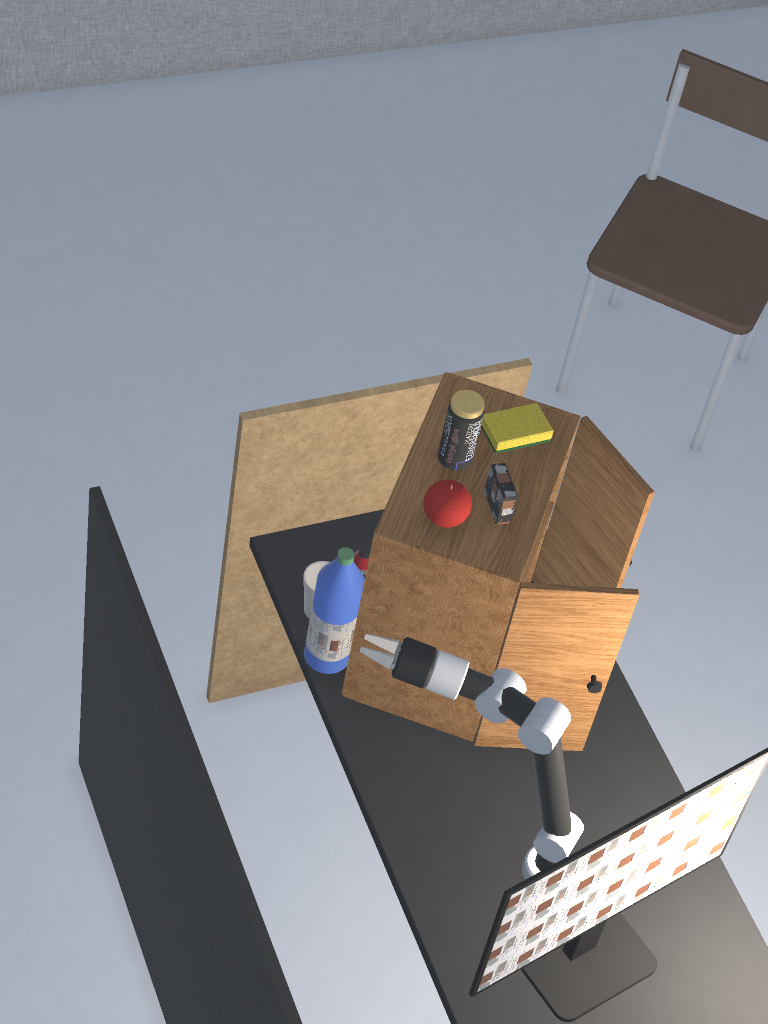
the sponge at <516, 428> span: 0.4 ft
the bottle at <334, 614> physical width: 0.3 ft
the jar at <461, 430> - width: 0.2 ft
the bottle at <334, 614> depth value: 12.8 ft
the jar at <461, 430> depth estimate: 12.0 ft
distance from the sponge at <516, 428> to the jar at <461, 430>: 0.5 ft
